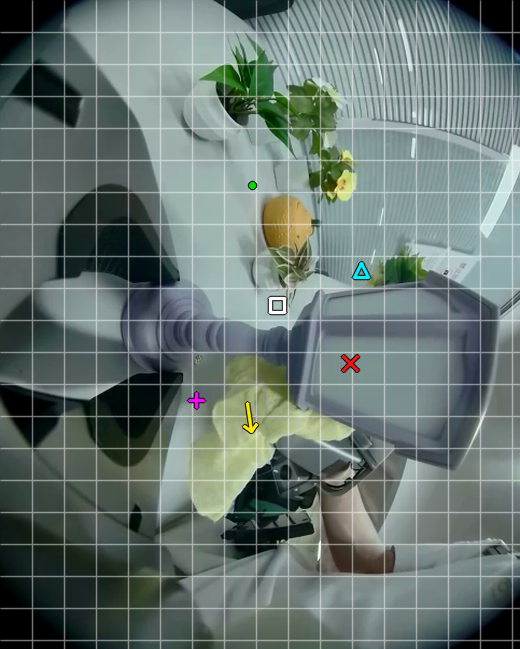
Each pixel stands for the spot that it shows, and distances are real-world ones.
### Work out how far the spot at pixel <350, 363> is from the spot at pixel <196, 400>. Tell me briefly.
The distance is about 6.3 in.

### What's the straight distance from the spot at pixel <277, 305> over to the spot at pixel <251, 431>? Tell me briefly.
Somewhere around 11.1 in.

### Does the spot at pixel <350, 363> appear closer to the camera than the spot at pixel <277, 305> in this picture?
Yes.

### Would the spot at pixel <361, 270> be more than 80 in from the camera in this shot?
No.

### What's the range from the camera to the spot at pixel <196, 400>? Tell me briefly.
About 6.1 in from the camera.

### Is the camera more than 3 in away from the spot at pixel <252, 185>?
Yes.

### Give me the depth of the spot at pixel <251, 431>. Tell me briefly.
Looks like 3.1 in.

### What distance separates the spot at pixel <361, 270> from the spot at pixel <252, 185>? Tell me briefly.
My estimate is 39.7 in.

